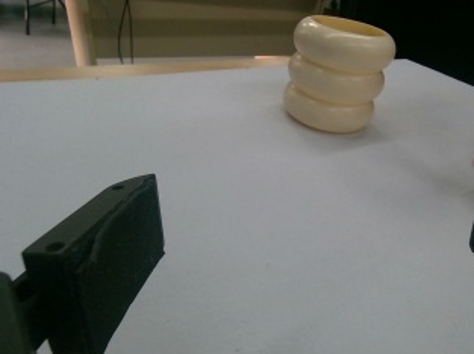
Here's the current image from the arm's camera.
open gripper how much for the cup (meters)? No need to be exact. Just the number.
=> 0.10
